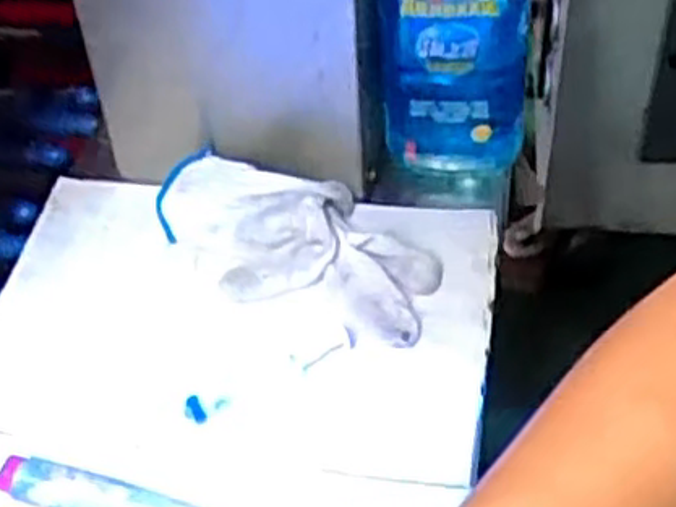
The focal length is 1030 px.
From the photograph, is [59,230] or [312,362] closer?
[312,362]

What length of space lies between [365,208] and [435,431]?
16.6cm

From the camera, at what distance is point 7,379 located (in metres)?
0.602

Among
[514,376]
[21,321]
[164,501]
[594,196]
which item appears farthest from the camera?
[594,196]

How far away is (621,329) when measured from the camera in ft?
1.378

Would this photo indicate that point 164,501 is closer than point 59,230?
Yes

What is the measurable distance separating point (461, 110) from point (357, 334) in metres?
0.160

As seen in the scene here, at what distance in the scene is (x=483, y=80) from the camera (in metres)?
0.636

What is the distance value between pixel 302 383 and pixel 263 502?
2.95 inches

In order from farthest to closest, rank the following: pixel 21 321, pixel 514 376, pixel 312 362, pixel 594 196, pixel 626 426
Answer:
1. pixel 594 196
2. pixel 514 376
3. pixel 21 321
4. pixel 312 362
5. pixel 626 426

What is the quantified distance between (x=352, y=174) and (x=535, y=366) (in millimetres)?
754

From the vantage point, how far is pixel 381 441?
21.51 inches

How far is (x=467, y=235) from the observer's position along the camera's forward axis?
0.636 meters

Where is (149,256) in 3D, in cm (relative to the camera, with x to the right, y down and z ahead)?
(-11.9, 0.2, 65.2)

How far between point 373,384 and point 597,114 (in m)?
1.026

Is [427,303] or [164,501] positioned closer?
[164,501]

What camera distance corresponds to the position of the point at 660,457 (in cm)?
38.3

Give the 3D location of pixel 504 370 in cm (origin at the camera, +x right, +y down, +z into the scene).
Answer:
(21.7, 15.2, 135.3)

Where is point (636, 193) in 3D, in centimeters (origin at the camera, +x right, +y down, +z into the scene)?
(41.9, -8.4, 146.7)

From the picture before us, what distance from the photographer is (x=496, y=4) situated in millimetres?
591

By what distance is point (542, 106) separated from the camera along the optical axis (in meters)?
1.477

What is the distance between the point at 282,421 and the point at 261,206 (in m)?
0.139

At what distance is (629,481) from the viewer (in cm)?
38.4
